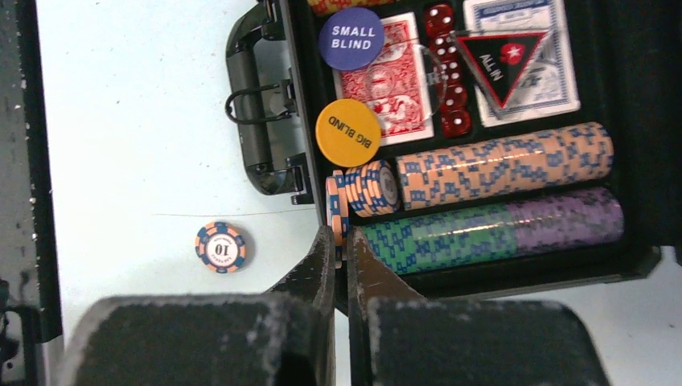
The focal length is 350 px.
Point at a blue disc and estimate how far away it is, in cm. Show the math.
Pixel: (351, 39)
Edges: (318, 39), (384, 39)
Apparent size = 384 − 318 = 66 px
Real size ≈ 4.7 cm
Distance from the camera = focal length × real size ÷ apparent size = 350 × 4.7 ÷ 66 = 24.9 cm
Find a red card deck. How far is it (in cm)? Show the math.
Pixel: (387, 80)
Edges: (336, 91), (424, 73)
Apparent size = √((424 − 336)² + (91 − 73)²) = 90 px
Real size ≈ 6.4 cm
Distance from the camera = focal length × real size ÷ apparent size = 350 × 6.4 ÷ 90 = 24.9 cm
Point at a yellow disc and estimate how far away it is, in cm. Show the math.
Pixel: (347, 133)
Edges: (348, 99), (348, 167)
Apparent size = 167 − 99 = 68 px
Real size ≈ 4.8 cm
Distance from the camera = focal length × real size ÷ apparent size = 350 × 4.8 ÷ 68 = 24.7 cm
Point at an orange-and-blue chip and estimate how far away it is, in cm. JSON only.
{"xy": [337, 206], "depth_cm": 13.7}
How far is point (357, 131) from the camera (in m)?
0.244
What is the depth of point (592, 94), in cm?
23.2
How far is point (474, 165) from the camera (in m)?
0.229
